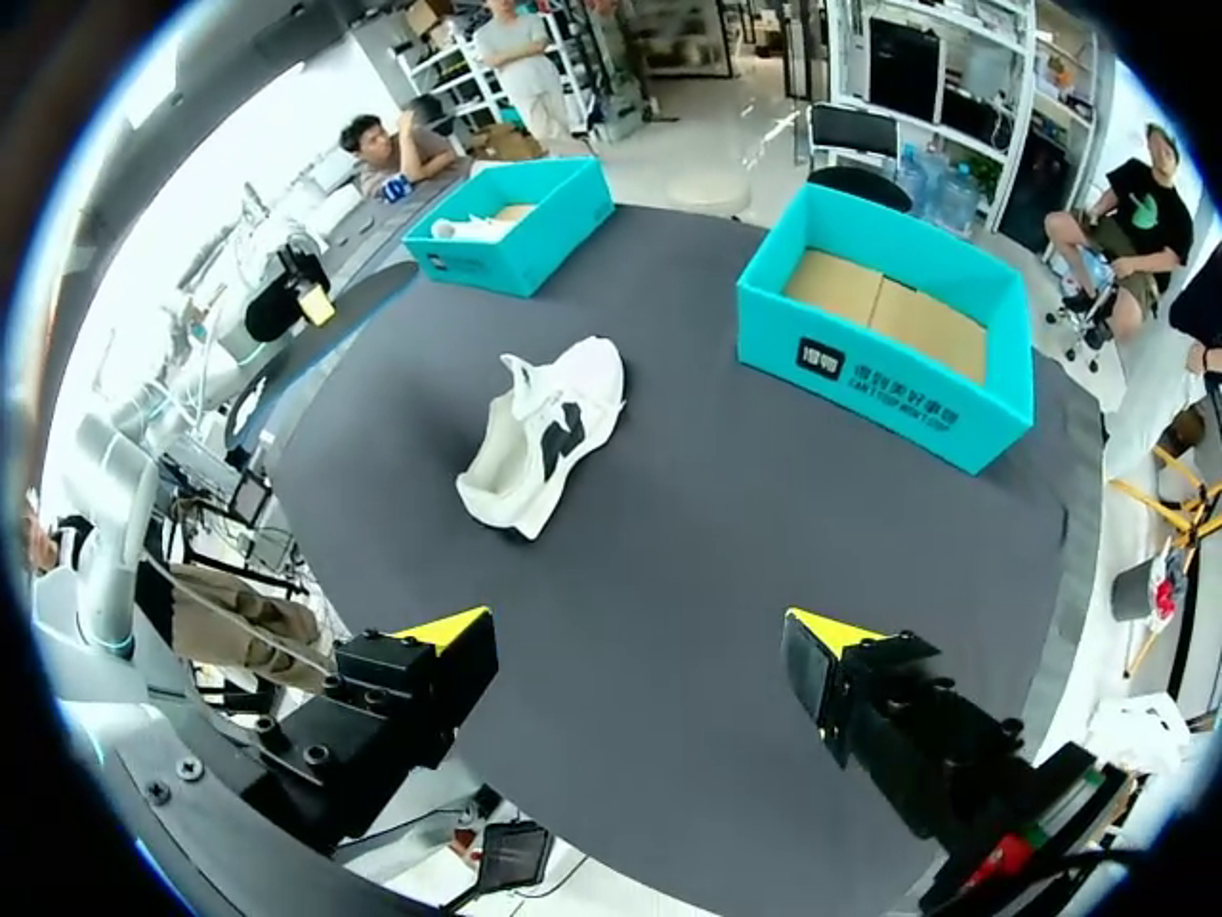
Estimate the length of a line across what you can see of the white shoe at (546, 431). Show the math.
Physical size ≈ 13.6 cm
Endpoints: (489, 411), (592, 448)
Apparent size = √((592 − 489)² + (448 − 411)²) = 109 px
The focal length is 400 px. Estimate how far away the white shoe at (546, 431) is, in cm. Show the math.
Distance from the camera = focal length × physical size / apparent size = 400 × 13.6 / 109 = 49.9 cm
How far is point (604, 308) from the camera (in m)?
0.615
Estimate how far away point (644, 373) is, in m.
0.547
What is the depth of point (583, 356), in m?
0.517
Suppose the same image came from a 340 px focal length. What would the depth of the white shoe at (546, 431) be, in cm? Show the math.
Distance from the camera = focal length × physical size / apparent size = 340 × 13.6 / 109 = 42.4 cm
